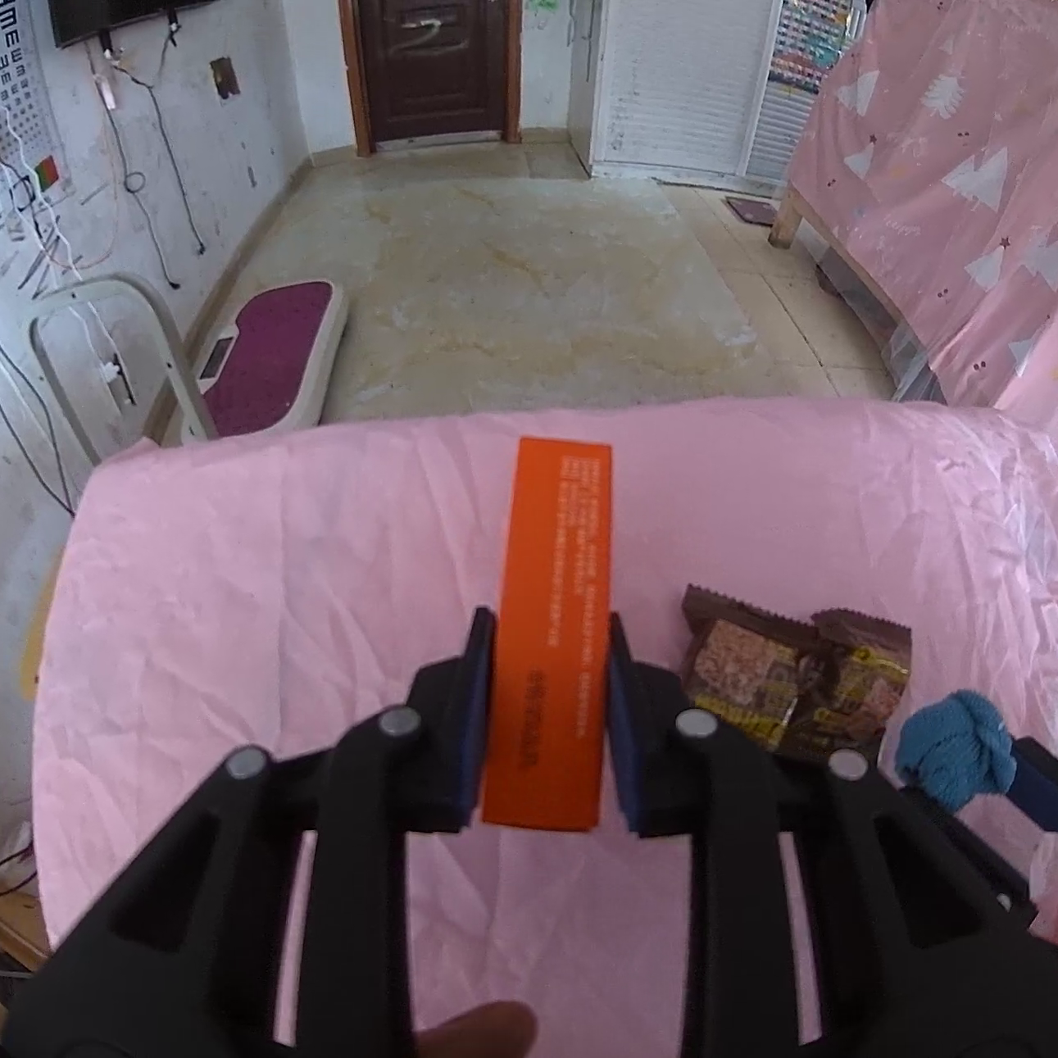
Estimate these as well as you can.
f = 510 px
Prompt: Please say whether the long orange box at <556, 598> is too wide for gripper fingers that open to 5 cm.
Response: no

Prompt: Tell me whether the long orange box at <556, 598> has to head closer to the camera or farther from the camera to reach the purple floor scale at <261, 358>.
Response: farther

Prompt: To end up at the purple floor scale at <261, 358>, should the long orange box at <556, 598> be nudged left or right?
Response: left

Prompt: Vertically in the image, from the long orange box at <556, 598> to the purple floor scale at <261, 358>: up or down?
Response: up

